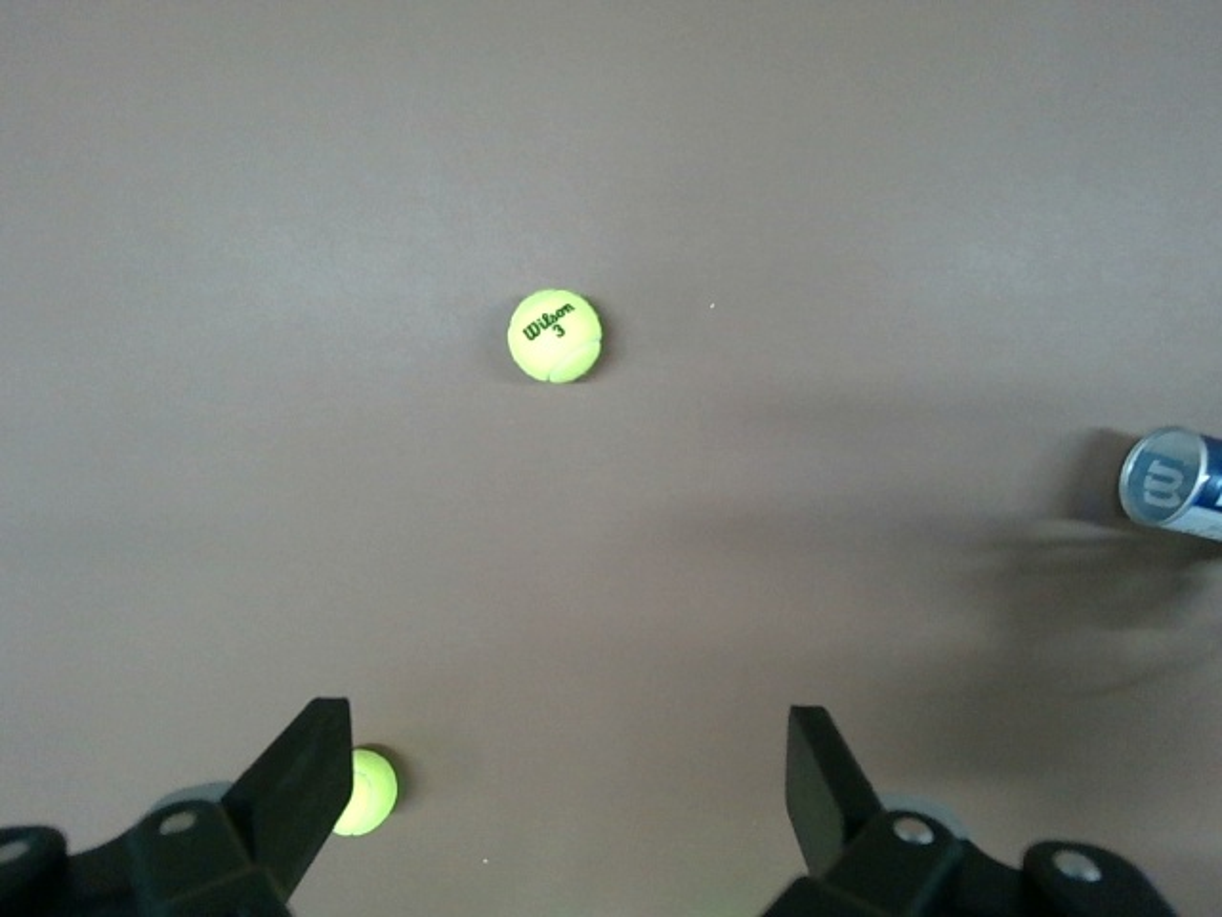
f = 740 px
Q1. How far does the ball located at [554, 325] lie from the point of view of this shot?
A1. Roughly 526 mm from the viewpoint.

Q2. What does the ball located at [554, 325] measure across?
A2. About 67 mm.

